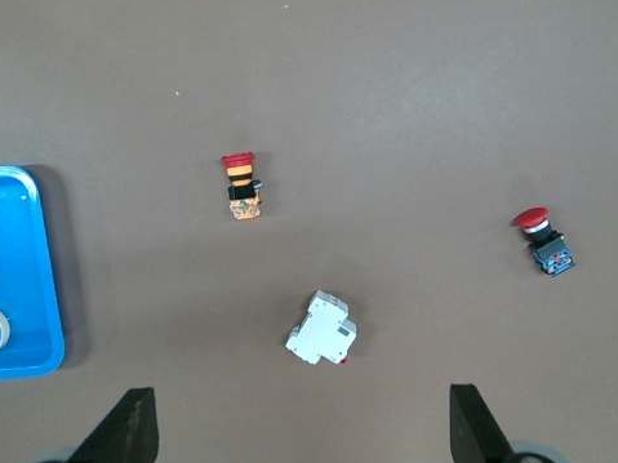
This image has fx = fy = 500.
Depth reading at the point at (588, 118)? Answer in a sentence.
It's about 0.571 meters away.
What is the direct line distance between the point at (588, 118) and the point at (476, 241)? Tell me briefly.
Just about 0.198 meters.
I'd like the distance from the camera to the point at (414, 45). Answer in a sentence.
I'd estimate 0.576 meters.
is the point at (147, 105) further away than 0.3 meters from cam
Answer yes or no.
Yes
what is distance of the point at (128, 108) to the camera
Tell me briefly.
Around 0.616 meters.
